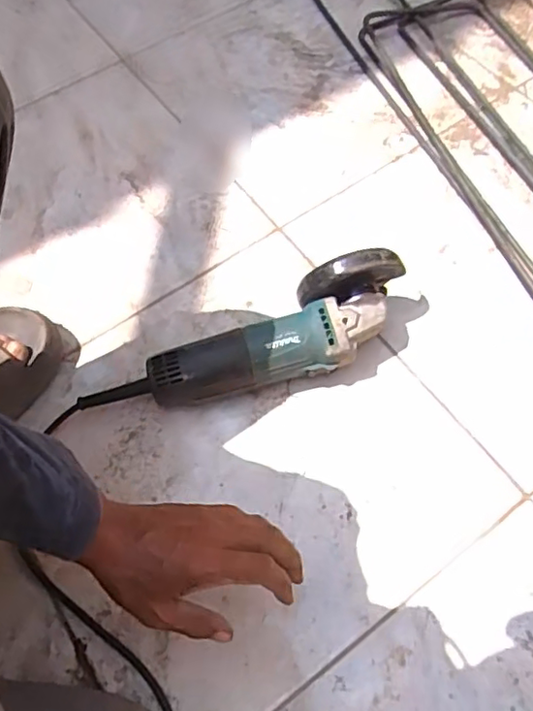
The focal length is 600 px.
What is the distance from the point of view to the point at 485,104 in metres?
0.785

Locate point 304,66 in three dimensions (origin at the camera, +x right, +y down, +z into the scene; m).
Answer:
(0.055, -0.415, 0.848)

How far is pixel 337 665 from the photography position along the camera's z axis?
1.661ft

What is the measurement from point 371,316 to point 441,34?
54.9cm

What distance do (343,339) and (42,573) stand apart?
34.7 centimetres

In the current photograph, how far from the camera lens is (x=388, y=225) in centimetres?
69.9

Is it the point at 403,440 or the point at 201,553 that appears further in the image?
the point at 403,440

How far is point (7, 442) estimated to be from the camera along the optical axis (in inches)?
14.87

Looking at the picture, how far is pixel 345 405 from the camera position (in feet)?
2.004

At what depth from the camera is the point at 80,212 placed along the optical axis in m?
0.758

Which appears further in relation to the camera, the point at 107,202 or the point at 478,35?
the point at 478,35

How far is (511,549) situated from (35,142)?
75.9cm

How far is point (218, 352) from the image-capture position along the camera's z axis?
582 mm

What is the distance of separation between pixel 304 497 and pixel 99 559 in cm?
22.4

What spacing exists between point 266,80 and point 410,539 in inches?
25.45

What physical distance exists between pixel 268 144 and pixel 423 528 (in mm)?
511

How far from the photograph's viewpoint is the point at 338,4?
0.907 m

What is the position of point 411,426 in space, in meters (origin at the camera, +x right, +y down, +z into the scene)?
(0.145, 0.070, 0.600)

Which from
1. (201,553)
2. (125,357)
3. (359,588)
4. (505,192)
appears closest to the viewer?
(201,553)

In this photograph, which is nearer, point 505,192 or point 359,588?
point 359,588

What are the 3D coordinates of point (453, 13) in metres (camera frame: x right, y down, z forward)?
(0.281, -0.514, 0.878)

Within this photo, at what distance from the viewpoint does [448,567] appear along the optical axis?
53.3 cm

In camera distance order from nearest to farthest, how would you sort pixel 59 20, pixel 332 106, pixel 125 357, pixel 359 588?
pixel 359 588 < pixel 125 357 < pixel 332 106 < pixel 59 20
